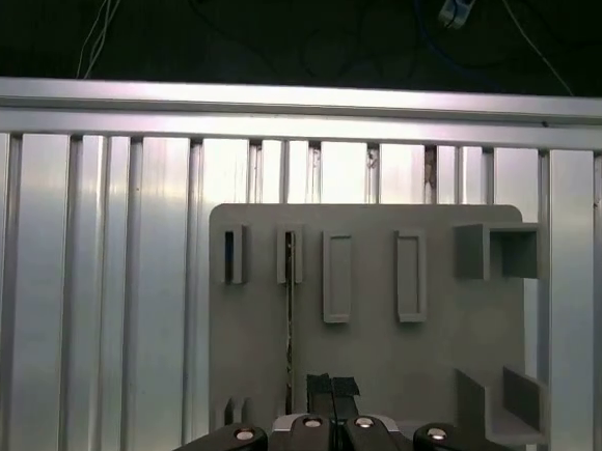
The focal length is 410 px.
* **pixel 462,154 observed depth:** 0.28 m
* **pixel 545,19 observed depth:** 1.14 m
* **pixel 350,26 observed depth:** 1.12 m
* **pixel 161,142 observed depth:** 0.28 m
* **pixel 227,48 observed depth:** 1.11 m
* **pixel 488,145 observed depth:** 0.28 m
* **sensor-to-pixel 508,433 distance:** 0.23 m
